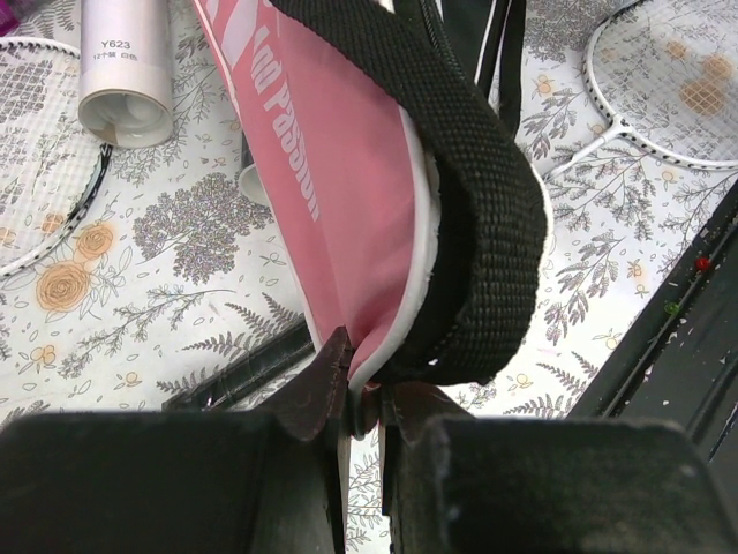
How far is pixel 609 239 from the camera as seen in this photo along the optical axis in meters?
0.353

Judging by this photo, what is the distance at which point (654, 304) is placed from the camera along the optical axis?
1.106 feet

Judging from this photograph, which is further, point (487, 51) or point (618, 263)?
point (487, 51)

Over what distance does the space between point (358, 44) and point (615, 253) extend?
32.0cm

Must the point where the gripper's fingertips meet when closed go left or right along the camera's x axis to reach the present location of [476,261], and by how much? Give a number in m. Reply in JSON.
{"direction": "right", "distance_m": 0.020}

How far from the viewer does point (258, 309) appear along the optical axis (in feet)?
1.084

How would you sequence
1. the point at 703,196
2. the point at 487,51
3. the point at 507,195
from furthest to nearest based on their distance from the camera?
the point at 487,51, the point at 703,196, the point at 507,195

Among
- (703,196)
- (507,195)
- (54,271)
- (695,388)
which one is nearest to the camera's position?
(507,195)

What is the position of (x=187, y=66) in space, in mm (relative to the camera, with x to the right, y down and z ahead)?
(-167, -196, 406)

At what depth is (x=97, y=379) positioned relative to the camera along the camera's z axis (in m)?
0.312

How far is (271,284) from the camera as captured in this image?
1.106 ft

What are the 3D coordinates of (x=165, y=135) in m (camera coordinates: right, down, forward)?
(-0.172, -0.122, 0.374)

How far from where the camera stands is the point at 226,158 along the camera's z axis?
374mm

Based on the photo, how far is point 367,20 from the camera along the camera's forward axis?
0.323 ft

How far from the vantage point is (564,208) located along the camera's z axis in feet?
1.189

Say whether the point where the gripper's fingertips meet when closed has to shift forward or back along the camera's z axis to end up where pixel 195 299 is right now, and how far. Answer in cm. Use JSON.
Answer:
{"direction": "forward", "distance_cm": 18.3}

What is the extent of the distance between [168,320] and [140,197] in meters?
0.109

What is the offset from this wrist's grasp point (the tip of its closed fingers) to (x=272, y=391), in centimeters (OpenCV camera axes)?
(-6.6, 5.7, 16.0)

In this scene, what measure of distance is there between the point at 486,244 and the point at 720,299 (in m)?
0.357

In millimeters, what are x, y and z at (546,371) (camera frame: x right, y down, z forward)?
(124, 64, 318)

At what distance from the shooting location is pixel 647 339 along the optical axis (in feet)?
1.075

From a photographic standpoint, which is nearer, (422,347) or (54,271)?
(422,347)

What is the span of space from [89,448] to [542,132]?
0.417 m

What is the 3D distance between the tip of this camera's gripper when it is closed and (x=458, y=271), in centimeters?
7.1

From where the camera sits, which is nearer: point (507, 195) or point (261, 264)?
point (507, 195)

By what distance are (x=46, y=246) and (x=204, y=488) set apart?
381mm

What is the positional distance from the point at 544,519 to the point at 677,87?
0.501 meters
